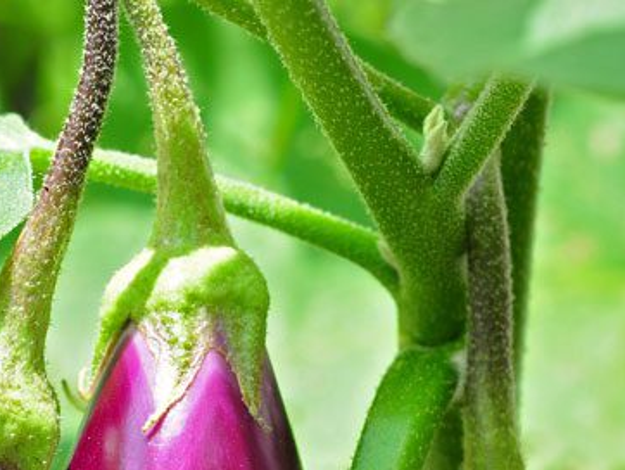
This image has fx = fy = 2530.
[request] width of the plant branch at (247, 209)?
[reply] Just about 0.008 meters.
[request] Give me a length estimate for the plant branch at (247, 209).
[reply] around 0.084 meters
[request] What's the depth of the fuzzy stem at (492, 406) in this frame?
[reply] Maybe 0.546 meters.
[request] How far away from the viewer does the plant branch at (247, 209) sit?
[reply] 0.566 meters from the camera.
